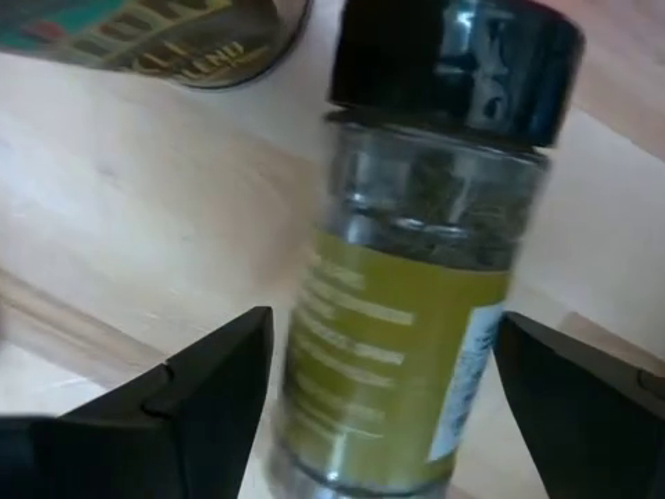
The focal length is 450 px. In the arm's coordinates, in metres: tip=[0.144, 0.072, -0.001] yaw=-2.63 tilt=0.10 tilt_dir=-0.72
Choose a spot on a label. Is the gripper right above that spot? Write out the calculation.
Label: at (394, 316)
Spot straight below the gripper: (389, 329)
Offset right in the image ≈ -0.001 m
Offset up in the image ≈ 0.014 m
Image right, in the arm's axes = (cos(yaw), sin(yaw)) = (cos(-2.63), sin(-2.63)) = (-0.872, -0.490)
Image up, in the arm's axes = (-sin(yaw), cos(yaw)) = (0.490, -0.872)
Move = offset right × image right + offset up × image up = -0.001 × (-0.872, -0.490) + 0.014 × (0.490, -0.872) = (0.008, -0.012) m
New position = tip + move = (0.144, 0.072) + (0.008, -0.012) = (0.152, 0.060) m
Distance to move = √(0.008² + (-0.012)²) = 0.014 m
Lined up (within 0.02 m)? 0.014 < 0.02, so yes
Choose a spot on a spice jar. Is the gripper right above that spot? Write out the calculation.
Spice jar: at (456, 68)
Spot straight below the gripper: (389, 329)
Offset right in the image ≈ 0.007 m
Offset up in the image ≈ 0.056 m
Image right, in the arm's axes = (cos(yaw), sin(yaw)) = (cos(-2.63), sin(-2.63)) = (-0.872, -0.490)
Image up, in the arm's axes = (-sin(yaw), cos(yaw)) = (0.490, -0.872)
Move = offset right × image right + offset up × image up = 0.007 × (-0.872, -0.490) + 0.056 × (0.490, -0.872) = (0.021, -0.052) m
New position = tip + move = (0.144, 0.072) + (0.021, -0.052) = (0.165, 0.020) m
Distance to move = √(0.021² + (-0.052)²) = 0.056 m
Lined up (within 0.02 m)? 0.056 ≥ 0.02, so no
